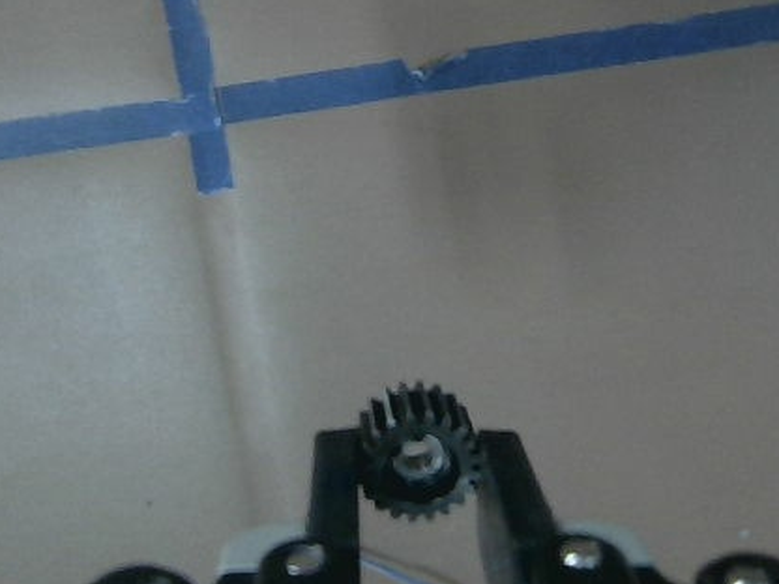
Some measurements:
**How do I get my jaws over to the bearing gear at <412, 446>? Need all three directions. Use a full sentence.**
Relative to the jaws and in their own frame, the bearing gear at <412, 446> is 0.1 cm to the left, 1.1 cm up and 0.9 cm back.

